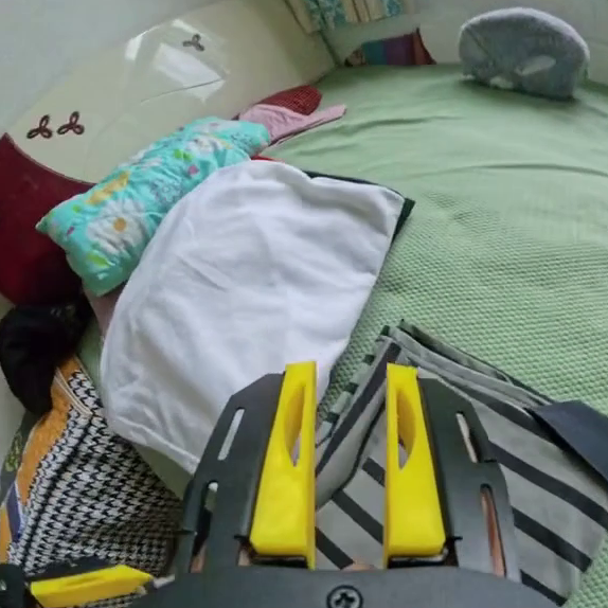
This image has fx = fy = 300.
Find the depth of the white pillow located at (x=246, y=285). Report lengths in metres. 0.295 metres
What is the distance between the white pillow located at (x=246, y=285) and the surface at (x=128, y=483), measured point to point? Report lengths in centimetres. 61.1 centimetres
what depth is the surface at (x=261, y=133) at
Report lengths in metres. 0.731 metres
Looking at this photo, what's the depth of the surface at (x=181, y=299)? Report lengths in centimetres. 29.3 centimetres
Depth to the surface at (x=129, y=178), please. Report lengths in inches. 21.8 inches
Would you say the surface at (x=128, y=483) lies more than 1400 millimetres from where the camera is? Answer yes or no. No
